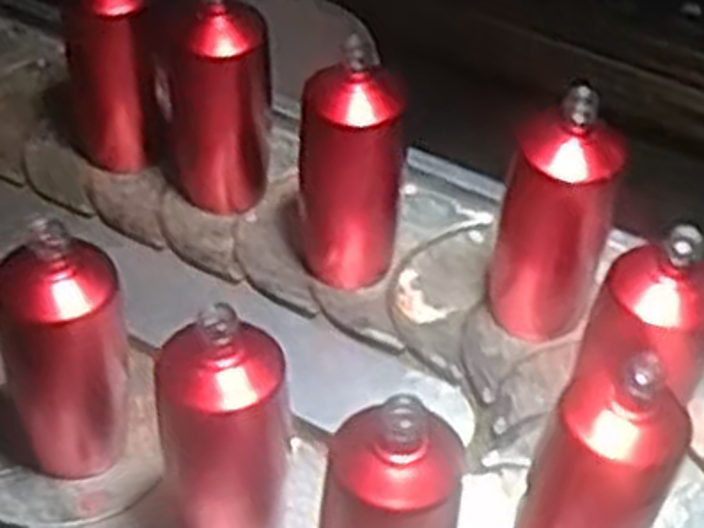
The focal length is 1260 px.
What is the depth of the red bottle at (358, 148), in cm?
100.6
